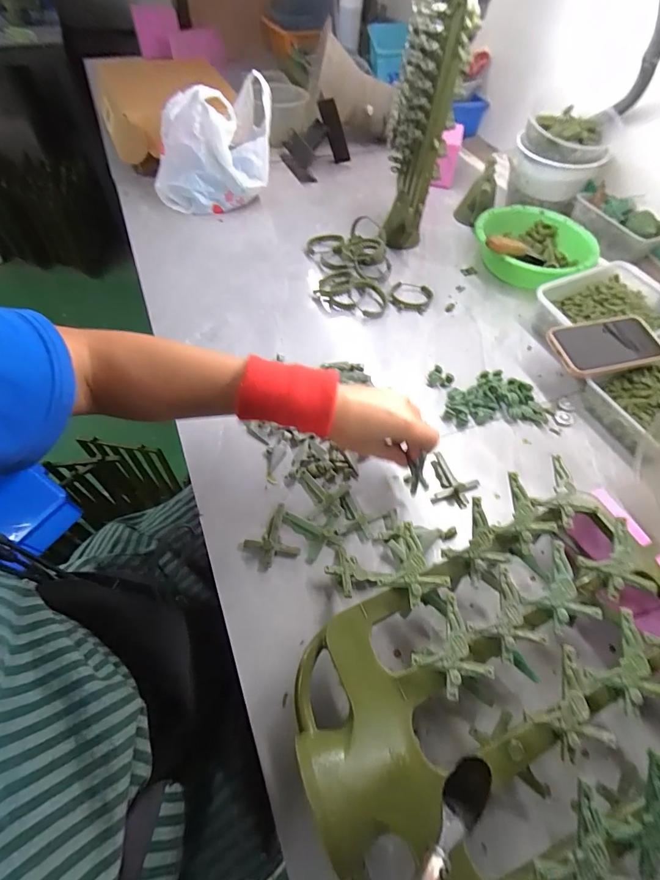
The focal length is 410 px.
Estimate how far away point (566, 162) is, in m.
0.71
